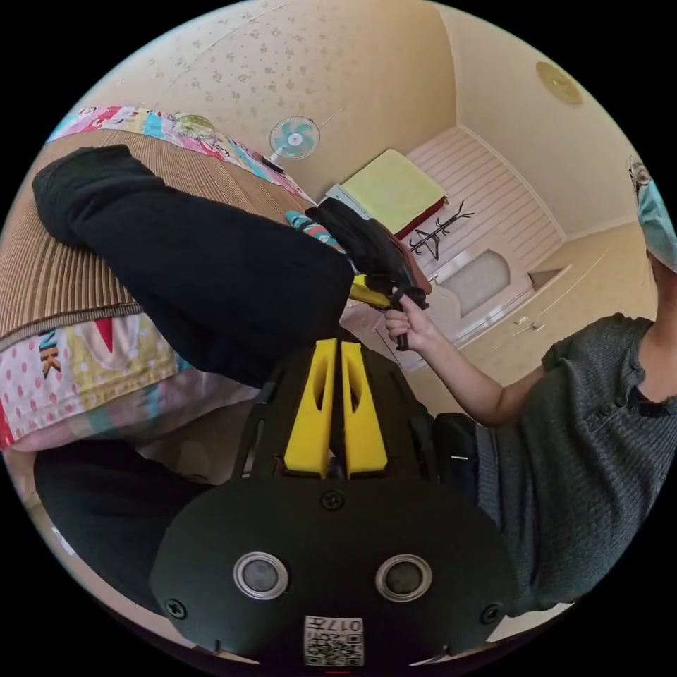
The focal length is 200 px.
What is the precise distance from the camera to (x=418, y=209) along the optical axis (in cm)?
205.3

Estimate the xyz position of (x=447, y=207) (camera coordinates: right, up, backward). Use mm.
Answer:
(1447, 1888, -2118)

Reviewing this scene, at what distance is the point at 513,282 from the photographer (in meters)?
2.062

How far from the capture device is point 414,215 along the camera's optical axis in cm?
210.3

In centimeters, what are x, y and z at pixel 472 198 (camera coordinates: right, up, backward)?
(181.3, 203.4, -194.4)

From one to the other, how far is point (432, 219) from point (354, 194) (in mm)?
1106

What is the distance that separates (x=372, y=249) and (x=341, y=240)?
0.428 ft

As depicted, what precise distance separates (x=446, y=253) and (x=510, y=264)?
949mm

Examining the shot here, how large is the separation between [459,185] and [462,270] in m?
1.264

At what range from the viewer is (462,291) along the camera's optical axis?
94.53 inches

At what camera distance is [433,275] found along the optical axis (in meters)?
2.464

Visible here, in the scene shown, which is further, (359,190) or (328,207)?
(359,190)

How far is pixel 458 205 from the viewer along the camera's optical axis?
2.055 metres

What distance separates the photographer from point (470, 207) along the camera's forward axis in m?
2.002

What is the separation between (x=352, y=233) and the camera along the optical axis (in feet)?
2.156

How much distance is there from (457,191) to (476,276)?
4.080 feet

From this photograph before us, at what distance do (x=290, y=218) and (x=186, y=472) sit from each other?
1053 mm

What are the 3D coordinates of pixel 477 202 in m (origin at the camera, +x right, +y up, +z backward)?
(1.879, 1.982, -1.935)

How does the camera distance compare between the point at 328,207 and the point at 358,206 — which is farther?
the point at 358,206

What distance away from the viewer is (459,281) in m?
2.373
